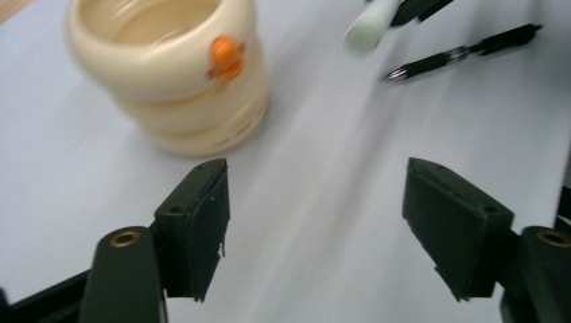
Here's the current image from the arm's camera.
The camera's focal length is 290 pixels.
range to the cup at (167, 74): 0.137 m
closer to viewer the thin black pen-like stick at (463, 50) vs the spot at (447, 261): the spot at (447, 261)
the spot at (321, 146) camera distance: 0.220 m
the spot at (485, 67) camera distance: 0.243 m
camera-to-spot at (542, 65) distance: 0.241 m
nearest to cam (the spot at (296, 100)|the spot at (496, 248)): the spot at (496, 248)
